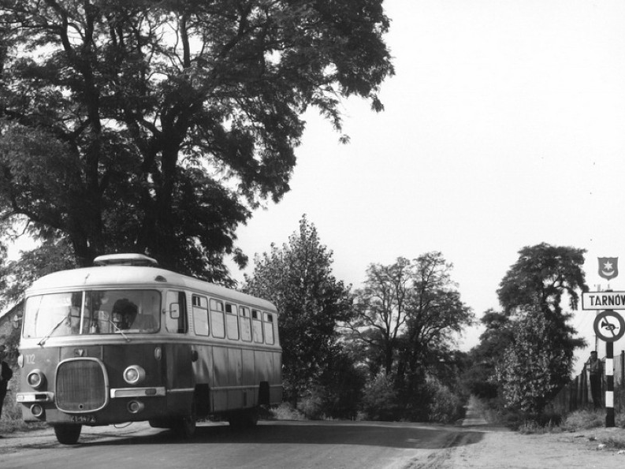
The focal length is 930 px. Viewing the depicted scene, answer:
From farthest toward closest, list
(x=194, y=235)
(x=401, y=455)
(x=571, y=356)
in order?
(x=571, y=356) > (x=194, y=235) > (x=401, y=455)

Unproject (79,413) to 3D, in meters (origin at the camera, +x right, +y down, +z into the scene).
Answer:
(-3.99, 3.07, 15.93)

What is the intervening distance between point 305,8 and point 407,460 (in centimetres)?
1894

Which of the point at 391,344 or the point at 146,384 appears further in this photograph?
the point at 391,344

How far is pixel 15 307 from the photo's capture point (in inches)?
1442

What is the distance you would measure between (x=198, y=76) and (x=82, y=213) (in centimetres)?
567

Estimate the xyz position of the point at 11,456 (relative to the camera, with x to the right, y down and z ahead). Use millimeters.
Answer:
(-4609, 3402, 14209)

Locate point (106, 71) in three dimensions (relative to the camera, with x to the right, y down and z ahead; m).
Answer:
(-6.84, -5.40, 30.74)

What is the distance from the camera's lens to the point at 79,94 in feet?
101

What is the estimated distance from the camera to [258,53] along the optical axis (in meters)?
31.1

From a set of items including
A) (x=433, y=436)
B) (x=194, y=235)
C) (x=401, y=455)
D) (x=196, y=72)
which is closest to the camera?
(x=401, y=455)

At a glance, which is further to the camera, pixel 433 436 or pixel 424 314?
pixel 424 314

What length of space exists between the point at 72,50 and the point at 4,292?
9151mm

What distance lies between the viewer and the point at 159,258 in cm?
3397

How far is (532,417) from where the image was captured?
31.7 m

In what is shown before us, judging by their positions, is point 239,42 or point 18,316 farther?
point 239,42

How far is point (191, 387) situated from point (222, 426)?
6485 millimetres

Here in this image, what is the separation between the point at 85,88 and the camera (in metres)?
30.6

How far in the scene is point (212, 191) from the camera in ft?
120

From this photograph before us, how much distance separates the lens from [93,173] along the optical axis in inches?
1216

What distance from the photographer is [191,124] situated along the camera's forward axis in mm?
33695

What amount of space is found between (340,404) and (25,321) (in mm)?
28118

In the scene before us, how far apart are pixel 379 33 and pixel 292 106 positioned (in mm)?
4122
